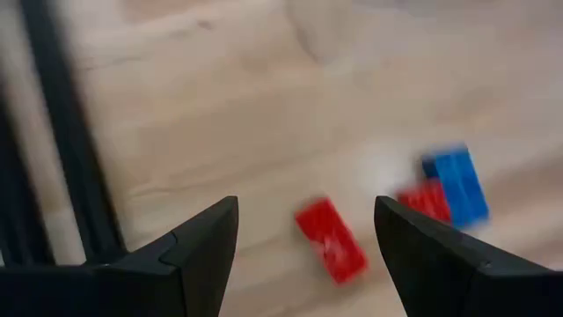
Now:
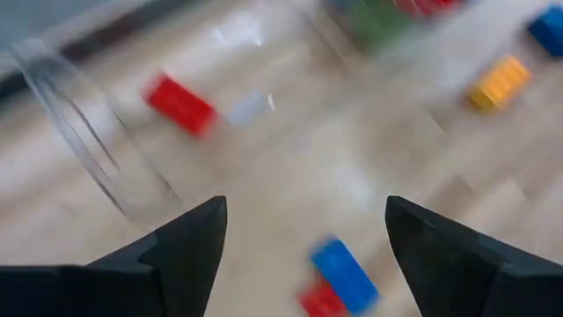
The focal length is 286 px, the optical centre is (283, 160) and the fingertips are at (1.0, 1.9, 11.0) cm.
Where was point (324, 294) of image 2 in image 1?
[429, 196]
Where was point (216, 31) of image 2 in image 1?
out of view
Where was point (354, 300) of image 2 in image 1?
[462, 210]
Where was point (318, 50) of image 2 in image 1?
out of view
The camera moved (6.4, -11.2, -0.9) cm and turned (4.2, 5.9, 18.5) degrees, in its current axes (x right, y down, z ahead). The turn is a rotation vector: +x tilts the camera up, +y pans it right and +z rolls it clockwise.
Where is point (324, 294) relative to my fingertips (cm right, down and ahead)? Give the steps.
Match in image 1: (429, 196)
Lens distortion: small
Corrected for the turn = (429, 196) rotated by (-4.2, -5.9, -18.5) degrees = (402, 173)
Parallax in y = 173 - 294 = -121 px
Pixels from centre = 173 - 160 = 13 px
Depth = (focal length * move down - pixels from centre * move ahead) / parallax = (286 * (-11.2) - 13 * (-0.9)) / (-121) = (-3203.2 - (-11.7)) / (-121) = -3191.5 / (-121) = 26.4 cm
Right of the camera = (x - centre x) * depth / focal length = (324 - 283) * 26.4 / 286 = 3.8 cm
Down from the camera = (y - centre y) * depth / focal length = (294 - 160) * 26.4 / 286 = 12.4 cm
From the fingertips = (right, down, depth) - fingertips = (3.8, 12.4, 26.4) - (1.0, 1.9, 11.0) = (2.8, 10.5, 15.4) cm
Is that point where the fingertips would close? no
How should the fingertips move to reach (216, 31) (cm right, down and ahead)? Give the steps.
Match in image 1: out of view, so can't triangulate
Estimated depth: about 30.2 cm
Right of the camera: about -7.1 cm
Down from the camera: about -13.8 cm
From the fingertips = (right, down, depth) - fingertips = (-7.1, -13.8, 30.2) - (1.0, 1.9, 11.0) = (-8.1, -15.7, 19.2) cm
Is that point where the fingertips would close? no
